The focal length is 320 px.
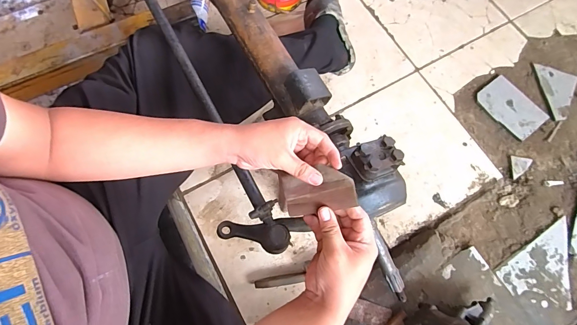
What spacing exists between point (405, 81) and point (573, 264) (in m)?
0.648

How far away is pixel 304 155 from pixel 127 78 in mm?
361

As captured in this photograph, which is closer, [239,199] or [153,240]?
[153,240]

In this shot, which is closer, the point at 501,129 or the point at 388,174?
the point at 388,174

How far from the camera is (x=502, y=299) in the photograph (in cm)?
77.7

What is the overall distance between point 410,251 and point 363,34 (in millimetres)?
678

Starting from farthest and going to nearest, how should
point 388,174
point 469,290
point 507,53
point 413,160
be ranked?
point 507,53 → point 413,160 → point 469,290 → point 388,174

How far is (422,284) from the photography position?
30.65 inches

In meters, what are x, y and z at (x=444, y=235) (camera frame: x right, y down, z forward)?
(0.396, 0.184, 0.816)

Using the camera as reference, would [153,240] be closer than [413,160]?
Yes

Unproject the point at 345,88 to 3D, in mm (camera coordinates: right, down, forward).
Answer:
(171, -223, 973)

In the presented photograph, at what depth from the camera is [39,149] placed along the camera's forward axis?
369 millimetres

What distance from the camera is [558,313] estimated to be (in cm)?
77.0

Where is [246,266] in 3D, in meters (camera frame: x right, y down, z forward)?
(-0.105, 0.259, 0.799)

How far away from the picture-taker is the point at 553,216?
0.852m

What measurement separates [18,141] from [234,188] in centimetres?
54.3

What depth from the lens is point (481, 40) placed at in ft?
3.410

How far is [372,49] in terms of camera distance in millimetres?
1019

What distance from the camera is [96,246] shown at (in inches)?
14.32

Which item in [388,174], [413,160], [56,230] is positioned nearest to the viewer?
[56,230]

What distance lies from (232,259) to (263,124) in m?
0.486

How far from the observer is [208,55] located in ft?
2.203

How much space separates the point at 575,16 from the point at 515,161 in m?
0.596
